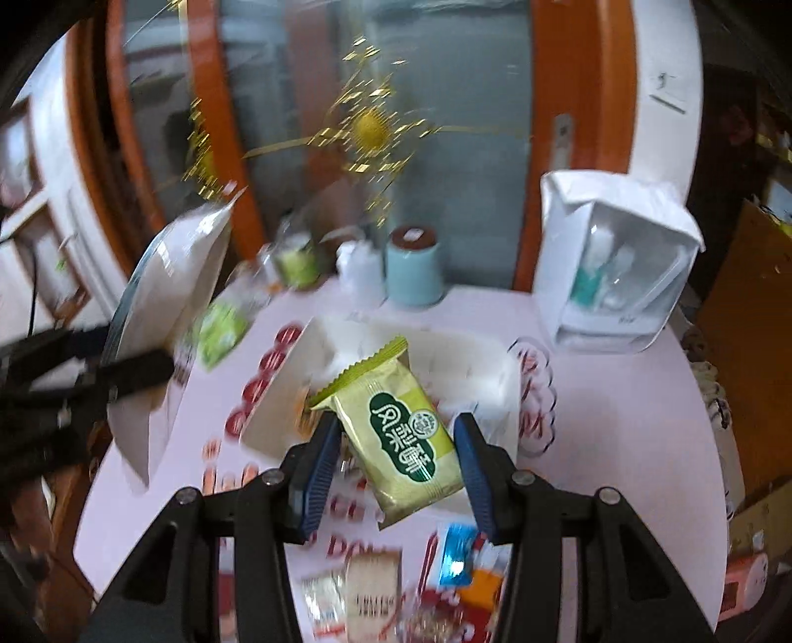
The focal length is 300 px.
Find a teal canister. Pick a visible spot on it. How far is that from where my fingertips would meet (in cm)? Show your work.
Where the fingertips would meet: at (399, 423), depth ≈ 12.9 cm
Teal canister: at (414, 267), depth ≈ 53.0 cm
Forward = object depth − fingertip depth = 53.0 − 12.9 = 40.1 cm
Right of the fingertips ≈ 2.9 cm
Down from the fingertips ≈ -16.6 cm
Distance = √(forward² + right² + down²) = √(40.1² + 2.9² + (-16.6)²) = 43.5 cm
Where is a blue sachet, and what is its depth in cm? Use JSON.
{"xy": [458, 554], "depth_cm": 27.0}
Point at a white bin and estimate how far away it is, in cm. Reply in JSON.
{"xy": [495, 376], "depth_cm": 44.8}
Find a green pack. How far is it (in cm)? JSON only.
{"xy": [401, 436], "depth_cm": 11.0}
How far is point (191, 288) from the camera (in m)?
0.111
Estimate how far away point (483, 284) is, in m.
0.673
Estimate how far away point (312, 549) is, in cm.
29.9
